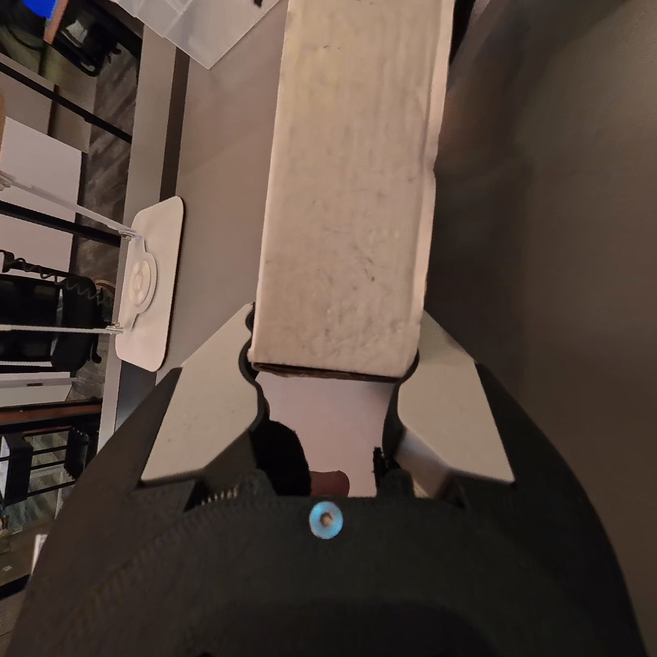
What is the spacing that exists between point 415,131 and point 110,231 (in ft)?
12.238

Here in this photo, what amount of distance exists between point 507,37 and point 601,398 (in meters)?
0.190

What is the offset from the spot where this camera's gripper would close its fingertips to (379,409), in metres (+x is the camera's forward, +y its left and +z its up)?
(0.021, -0.032, -0.066)

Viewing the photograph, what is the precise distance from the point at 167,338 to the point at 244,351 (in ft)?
0.972

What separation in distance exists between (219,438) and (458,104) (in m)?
0.210

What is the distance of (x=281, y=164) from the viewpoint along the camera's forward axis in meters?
0.083

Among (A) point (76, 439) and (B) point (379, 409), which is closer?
(B) point (379, 409)

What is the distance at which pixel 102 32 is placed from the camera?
73.40 inches

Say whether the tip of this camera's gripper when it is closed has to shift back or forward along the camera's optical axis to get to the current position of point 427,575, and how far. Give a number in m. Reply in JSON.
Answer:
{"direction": "back", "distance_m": 0.109}

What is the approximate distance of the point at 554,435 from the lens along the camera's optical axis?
12.3 centimetres

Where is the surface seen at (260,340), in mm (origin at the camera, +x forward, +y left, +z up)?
(82, 20, -4)

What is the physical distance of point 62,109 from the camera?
3.746 m

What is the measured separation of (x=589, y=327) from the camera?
0.120 metres

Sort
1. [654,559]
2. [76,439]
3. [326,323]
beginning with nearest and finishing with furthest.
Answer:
1. [326,323]
2. [654,559]
3. [76,439]

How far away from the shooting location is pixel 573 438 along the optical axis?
0.393 feet

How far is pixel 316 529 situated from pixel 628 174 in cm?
17.7

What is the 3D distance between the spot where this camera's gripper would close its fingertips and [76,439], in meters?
2.088

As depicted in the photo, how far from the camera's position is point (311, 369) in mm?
88

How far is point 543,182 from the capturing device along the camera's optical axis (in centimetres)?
13.4

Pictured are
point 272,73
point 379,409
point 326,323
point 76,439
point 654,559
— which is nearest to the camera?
point 326,323

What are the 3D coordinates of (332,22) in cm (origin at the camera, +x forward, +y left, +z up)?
(8.3, -0.1, 9.2)

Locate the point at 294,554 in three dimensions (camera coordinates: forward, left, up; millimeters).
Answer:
(45, 6, -37)

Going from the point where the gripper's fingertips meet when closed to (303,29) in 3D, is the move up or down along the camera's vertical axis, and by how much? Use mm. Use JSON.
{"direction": "up", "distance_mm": 75}

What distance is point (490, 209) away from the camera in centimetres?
14.6

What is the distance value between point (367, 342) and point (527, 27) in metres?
0.194

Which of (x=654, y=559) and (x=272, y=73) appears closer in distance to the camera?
(x=654, y=559)
